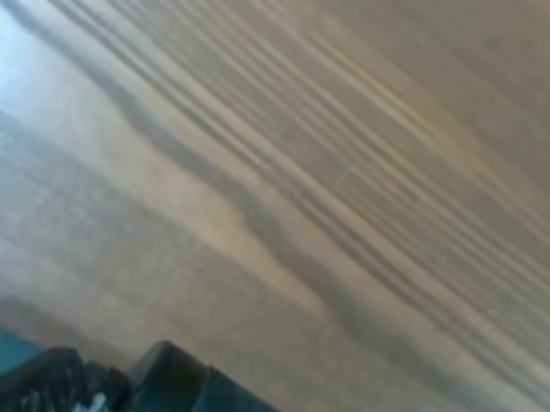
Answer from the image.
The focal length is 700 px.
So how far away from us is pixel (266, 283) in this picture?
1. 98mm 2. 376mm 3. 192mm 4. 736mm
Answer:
2.
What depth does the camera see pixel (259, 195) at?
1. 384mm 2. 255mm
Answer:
1.
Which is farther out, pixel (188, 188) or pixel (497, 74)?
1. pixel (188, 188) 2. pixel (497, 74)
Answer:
2.
